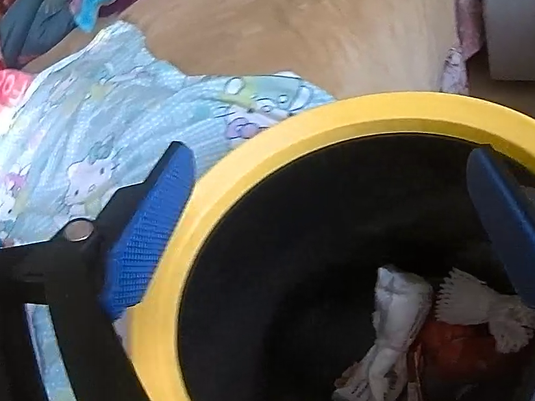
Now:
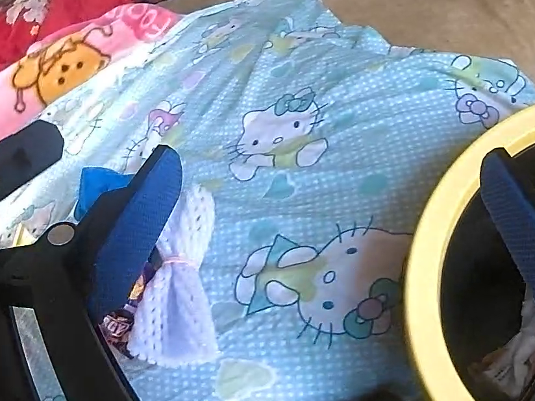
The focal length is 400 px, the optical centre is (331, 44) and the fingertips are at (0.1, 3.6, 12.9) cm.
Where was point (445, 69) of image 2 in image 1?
[216, 96]
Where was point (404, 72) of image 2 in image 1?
[179, 106]
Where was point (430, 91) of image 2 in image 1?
[200, 122]
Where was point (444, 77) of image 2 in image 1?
[216, 104]
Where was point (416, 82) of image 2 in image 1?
[190, 114]
